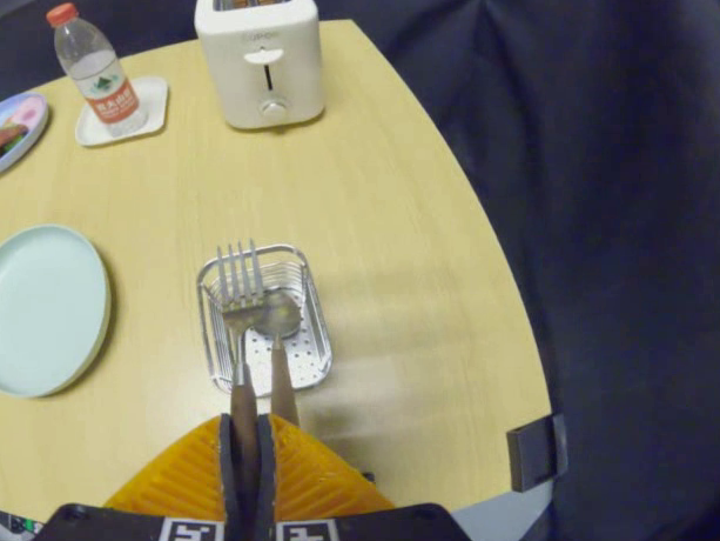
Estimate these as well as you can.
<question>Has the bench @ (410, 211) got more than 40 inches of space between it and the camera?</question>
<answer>no</answer>
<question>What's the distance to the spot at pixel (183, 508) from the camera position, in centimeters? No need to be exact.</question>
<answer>It's about 7 centimeters away.</answer>
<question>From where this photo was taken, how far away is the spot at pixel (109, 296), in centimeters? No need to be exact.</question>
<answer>It's about 29 centimeters away.</answer>
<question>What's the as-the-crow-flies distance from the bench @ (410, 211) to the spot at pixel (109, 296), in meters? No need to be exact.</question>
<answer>Close to 0.31 meters.</answer>
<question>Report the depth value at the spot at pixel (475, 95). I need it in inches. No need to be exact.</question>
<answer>Somewhere near 32 inches.</answer>
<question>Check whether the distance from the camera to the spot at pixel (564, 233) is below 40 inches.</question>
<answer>yes</answer>
